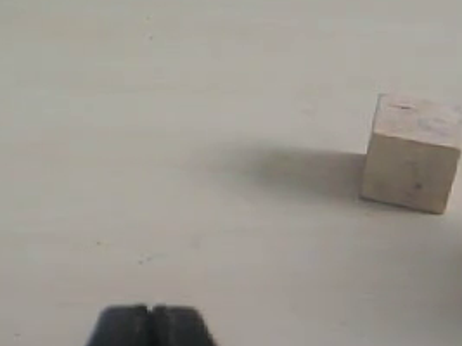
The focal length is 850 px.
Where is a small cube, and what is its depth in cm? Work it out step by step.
Location: (412, 163)
Edge pixels: (403, 205), (424, 100)
Span in pixels = √((424 - 403)² + (205 - 100)²) = 107 px
Physical span ≈ 5.2 cm
Distance = focal length · physical span / span in pixels = 850 · 5.2 / 107 = 41.3 cm
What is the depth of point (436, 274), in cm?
37.6
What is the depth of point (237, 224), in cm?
40.0
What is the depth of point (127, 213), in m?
0.41
